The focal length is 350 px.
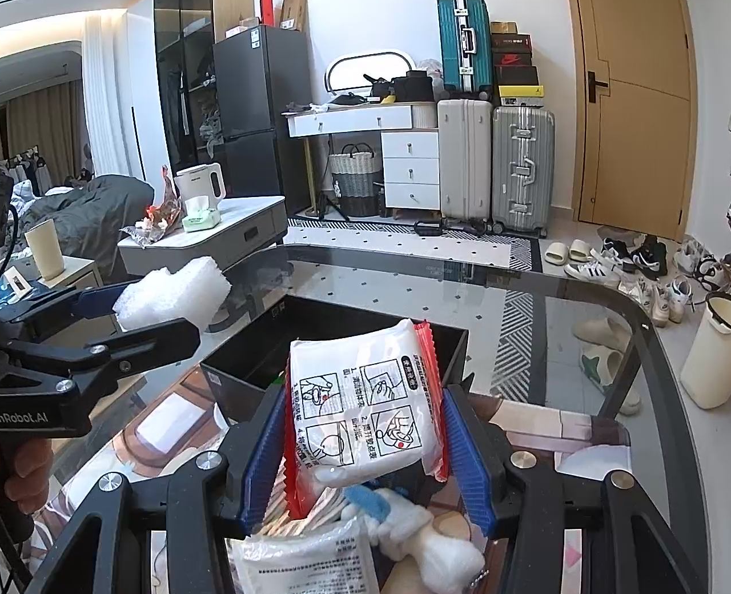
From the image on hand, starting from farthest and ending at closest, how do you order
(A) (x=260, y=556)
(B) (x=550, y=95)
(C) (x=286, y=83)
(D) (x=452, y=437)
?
(C) (x=286, y=83) > (B) (x=550, y=95) > (A) (x=260, y=556) > (D) (x=452, y=437)

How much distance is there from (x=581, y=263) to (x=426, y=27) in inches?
70.38

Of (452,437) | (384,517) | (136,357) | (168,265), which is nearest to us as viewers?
(452,437)

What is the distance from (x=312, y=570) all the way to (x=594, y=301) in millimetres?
503

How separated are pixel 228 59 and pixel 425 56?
139.1 cm

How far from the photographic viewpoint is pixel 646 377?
286 mm

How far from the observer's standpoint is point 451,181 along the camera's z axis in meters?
1.90

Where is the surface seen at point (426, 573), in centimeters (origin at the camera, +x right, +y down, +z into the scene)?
(3.5, 15.9, 15.4)

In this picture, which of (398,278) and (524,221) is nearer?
(398,278)

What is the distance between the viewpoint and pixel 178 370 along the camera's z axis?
35.8cm

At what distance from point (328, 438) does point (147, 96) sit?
366.3cm

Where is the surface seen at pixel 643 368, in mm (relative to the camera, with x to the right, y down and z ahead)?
(316, 78, 300)

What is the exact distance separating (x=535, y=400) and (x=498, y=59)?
2007mm

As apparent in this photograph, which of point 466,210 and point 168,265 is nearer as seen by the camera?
point 168,265

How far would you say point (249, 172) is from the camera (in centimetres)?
237.5

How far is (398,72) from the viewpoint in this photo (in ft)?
6.55

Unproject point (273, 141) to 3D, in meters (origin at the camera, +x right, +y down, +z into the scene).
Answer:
(-0.626, -1.061, 2.170)

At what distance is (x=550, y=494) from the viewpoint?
0.194ft

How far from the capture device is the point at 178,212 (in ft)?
4.08

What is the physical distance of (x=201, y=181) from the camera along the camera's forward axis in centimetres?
126.3

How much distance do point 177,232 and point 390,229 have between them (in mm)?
1211

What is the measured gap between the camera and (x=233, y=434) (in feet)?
0.28
